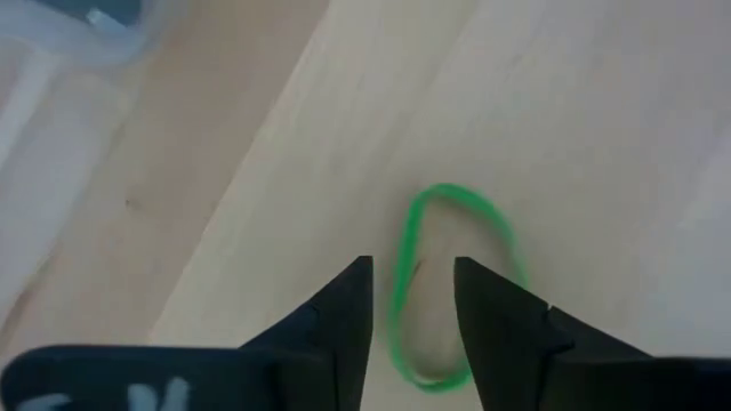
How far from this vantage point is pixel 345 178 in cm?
13.0

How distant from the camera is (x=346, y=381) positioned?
0.068m

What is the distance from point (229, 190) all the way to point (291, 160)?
1.00 inches

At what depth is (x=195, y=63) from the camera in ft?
0.444

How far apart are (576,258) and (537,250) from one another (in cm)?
1.3

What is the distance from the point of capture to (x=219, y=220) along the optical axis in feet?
0.438

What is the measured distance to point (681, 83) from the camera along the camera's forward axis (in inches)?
4.83

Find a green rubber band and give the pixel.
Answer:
(450, 284)

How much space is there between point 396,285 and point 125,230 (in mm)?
102

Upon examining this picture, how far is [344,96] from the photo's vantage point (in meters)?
0.131

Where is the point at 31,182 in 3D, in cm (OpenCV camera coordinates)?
(-12.8, -1.1, 13.9)

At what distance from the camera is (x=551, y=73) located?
12.6 cm

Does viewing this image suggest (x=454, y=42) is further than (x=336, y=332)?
Yes

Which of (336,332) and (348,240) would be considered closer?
(336,332)

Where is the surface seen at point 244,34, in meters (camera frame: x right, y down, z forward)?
(-0.045, -0.064, 0.134)

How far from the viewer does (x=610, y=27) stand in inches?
4.91
